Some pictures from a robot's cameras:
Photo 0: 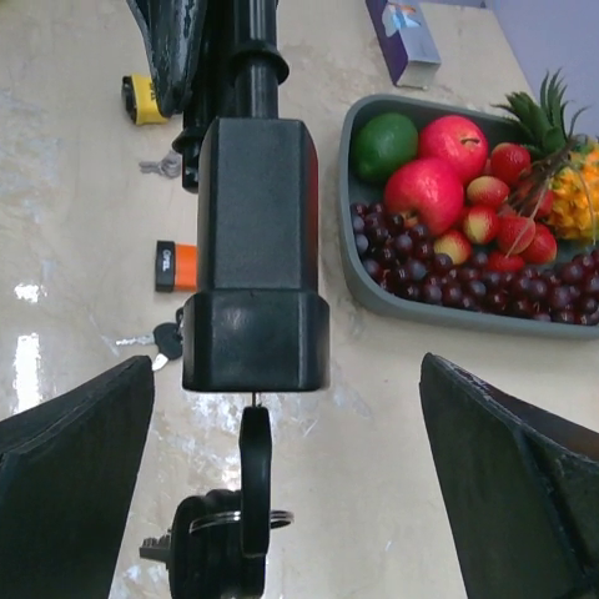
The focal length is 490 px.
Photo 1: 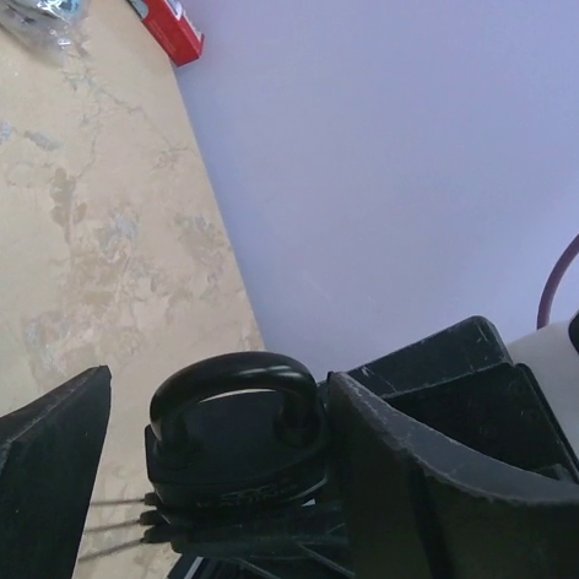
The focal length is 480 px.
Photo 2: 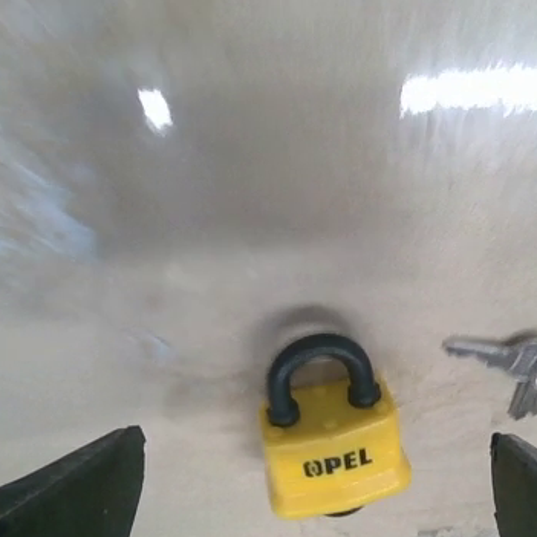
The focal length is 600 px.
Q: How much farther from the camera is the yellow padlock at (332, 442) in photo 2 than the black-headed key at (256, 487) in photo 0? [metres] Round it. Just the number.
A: 0.09
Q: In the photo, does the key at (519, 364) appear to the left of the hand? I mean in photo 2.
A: no
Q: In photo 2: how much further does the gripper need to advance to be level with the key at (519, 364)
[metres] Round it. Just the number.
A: 0.05
